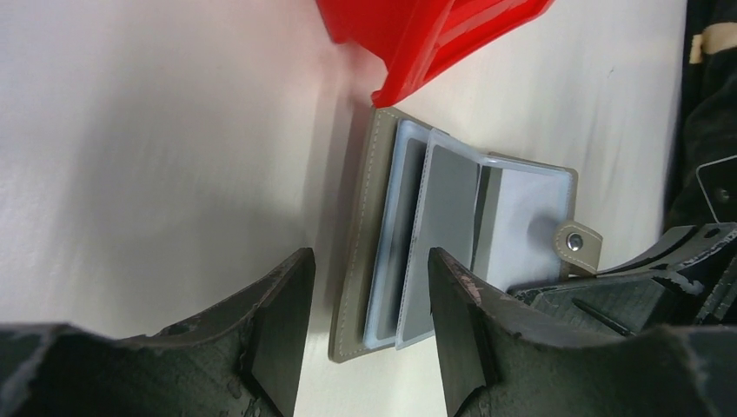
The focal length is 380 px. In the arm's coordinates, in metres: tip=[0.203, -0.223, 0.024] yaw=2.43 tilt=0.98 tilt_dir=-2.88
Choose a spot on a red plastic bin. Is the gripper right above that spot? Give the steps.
Red plastic bin: pixel (421, 34)
Going straight down, the gripper lands at: (369, 256)
Offset right in the picture: about -0.011 m, after correcting for the viewing angle (in raw pixels, the point is right of the landing spot)
Offset up in the picture: about 0.072 m
Picture right, in the arm's axes = (cos(yaw), sin(yaw)) = (cos(2.43), sin(2.43)) = (-0.757, 0.653)
Picture up, in the arm's axes = (-sin(yaw), cos(yaw)) = (-0.653, -0.757)
Move = offset right * picture right + offset up * picture up = -0.011 * (-0.757, 0.653) + 0.072 * (-0.653, -0.757) = (-0.039, -0.062) m
Target = tip + move = (0.203, -0.223) + (-0.039, -0.062) = (0.164, -0.285) m
Length of the move = sqrt((-0.039)^2 + (-0.062)^2) = 0.073 m
Lined up (within 0.02 m)? 0.073 >= 0.02, so no
